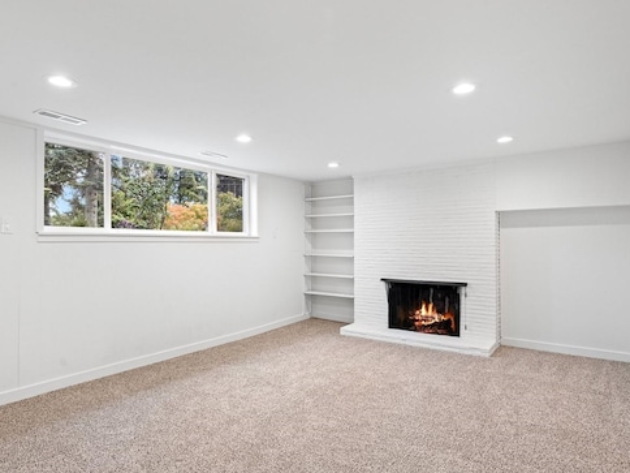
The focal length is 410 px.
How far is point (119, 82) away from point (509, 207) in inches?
179

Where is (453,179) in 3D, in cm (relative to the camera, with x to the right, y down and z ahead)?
(182, -76, 562)

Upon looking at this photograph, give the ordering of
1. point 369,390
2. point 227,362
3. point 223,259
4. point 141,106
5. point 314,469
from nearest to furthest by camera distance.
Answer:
point 314,469
point 141,106
point 369,390
point 227,362
point 223,259

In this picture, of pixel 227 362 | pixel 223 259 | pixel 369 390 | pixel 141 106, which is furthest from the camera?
pixel 223 259

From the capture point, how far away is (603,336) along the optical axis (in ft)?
15.9

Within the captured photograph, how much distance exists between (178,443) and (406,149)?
3.66 meters

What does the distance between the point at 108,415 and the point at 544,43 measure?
12.4 feet

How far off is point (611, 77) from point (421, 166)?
9.61 ft

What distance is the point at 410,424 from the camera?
119 inches

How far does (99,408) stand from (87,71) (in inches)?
100

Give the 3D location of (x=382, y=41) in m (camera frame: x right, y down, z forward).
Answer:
(0.34, -1.01, 2.19)

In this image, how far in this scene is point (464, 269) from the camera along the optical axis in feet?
18.1

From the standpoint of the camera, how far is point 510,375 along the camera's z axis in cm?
417

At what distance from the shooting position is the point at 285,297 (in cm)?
650

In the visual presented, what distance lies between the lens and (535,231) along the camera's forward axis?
17.1 ft

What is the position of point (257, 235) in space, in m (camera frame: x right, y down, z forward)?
(-0.86, -0.02, 5.93)

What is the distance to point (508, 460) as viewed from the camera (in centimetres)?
255

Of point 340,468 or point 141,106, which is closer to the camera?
point 340,468

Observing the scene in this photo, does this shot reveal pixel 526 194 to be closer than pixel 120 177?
No

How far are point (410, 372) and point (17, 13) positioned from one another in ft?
13.6

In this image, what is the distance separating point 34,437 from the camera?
263cm

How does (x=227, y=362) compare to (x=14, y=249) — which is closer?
(x=14, y=249)

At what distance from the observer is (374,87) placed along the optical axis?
282 cm
